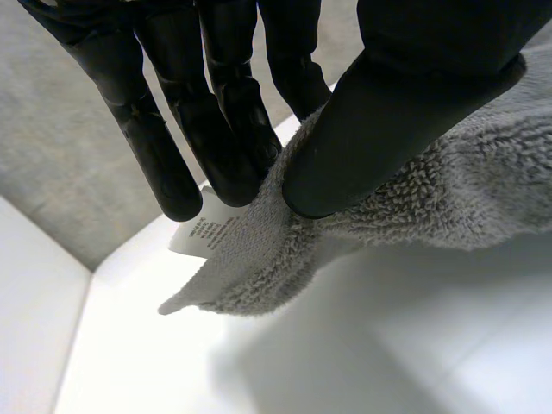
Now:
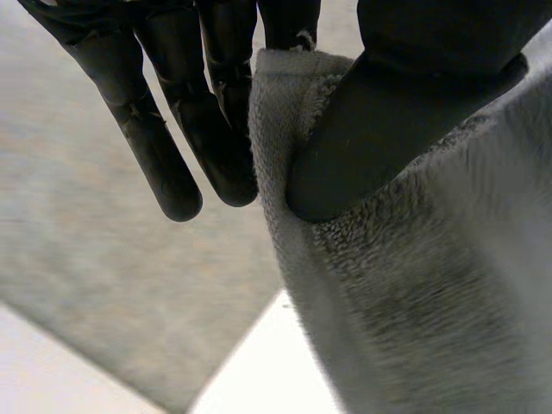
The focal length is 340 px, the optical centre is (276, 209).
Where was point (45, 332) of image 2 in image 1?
out of view
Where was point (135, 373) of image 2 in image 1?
[43, 209]
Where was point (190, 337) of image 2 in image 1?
[115, 186]
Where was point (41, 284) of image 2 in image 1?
out of view
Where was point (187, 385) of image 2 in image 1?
[103, 237]
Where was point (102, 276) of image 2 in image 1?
[11, 83]
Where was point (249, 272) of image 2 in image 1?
hidden
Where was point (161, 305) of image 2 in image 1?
[86, 141]
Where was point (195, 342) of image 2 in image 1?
[120, 194]
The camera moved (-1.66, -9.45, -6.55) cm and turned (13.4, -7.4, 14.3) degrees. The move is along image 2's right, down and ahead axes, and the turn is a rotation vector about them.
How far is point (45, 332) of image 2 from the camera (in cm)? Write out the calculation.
Match in image 1: out of view, so can't triangulate
Depth by eye ≈ 60.7 cm
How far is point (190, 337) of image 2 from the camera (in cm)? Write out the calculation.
Match in image 1: (115, 186)
Lens distortion: small
Corrected for the turn = (115, 186) rotated by (-13.4, 7.4, -14.3) degrees = (172, 299)
Parallax in y = 299 - 337 = -38 px
Pixels from centre = 299 - 209 = 90 px
Depth = (focal length × move down - pixels from centre × move ahead) / parallax = (340 × (-9.45) - 90 × (-6.55)) / (-38) = (-3213 - (-589.5)) / (-38) = -2623.5 / (-38) = 69.0 cm
